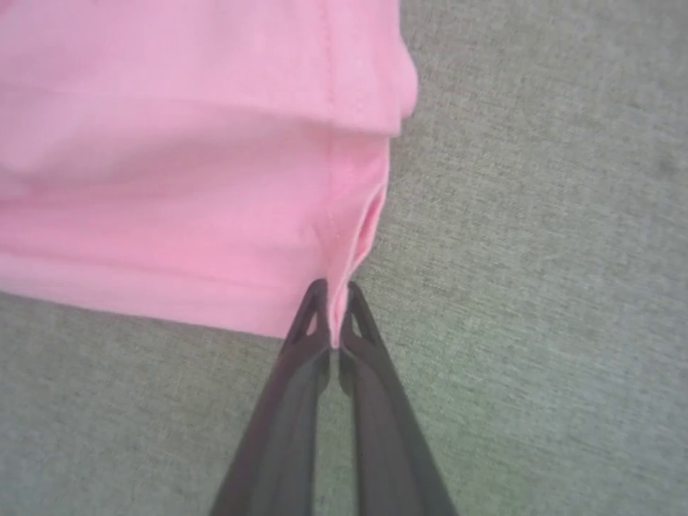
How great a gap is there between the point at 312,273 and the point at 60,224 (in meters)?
0.08

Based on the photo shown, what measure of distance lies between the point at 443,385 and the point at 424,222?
0.05 m

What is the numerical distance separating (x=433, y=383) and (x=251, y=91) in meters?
0.10

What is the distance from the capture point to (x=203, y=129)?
0.11m

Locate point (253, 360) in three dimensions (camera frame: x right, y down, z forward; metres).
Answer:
(-0.027, 0.031, 0.104)

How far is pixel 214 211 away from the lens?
113 mm

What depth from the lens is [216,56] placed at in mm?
107

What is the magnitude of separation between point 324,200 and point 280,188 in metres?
0.01

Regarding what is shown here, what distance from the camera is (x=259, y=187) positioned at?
11.5cm

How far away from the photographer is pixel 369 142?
0.381 feet

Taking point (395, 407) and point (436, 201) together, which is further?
point (436, 201)

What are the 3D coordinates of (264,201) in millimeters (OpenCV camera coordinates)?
(-26, -19, 115)

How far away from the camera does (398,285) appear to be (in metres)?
0.11

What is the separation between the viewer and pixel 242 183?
0.12 meters

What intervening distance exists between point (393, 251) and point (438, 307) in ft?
0.07

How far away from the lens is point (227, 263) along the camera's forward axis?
110mm

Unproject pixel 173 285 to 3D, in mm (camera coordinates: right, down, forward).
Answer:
(-53, 9, 106)

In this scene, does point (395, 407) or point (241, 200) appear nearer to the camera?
point (395, 407)

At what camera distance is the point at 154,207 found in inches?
4.40
